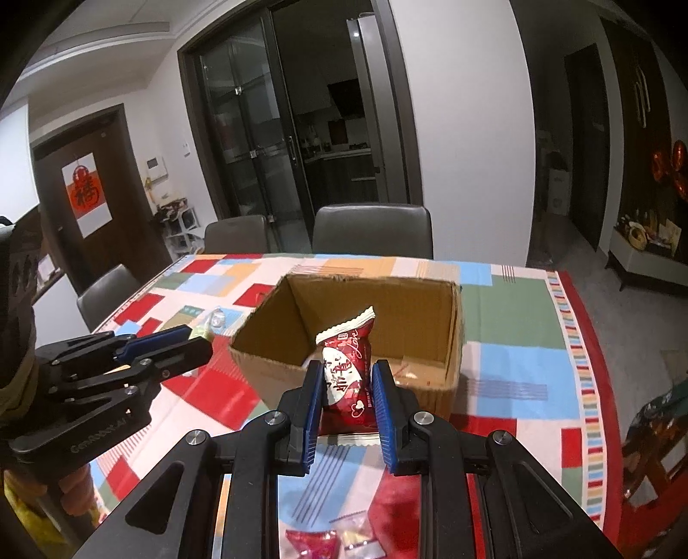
Please report the distance between the lens and the spot at x=259, y=319. In mm, please. Reply in plain English.
About 318 mm from the camera.
Let me know the depth of the spot at x=531, y=314. In mm, please. Reply in plain English.
The depth is 418 mm.
how far between the spot at x=434, y=250 and the spot at x=224, y=118
In mm, please. Reply in plain English.
Looks like 1727 mm.
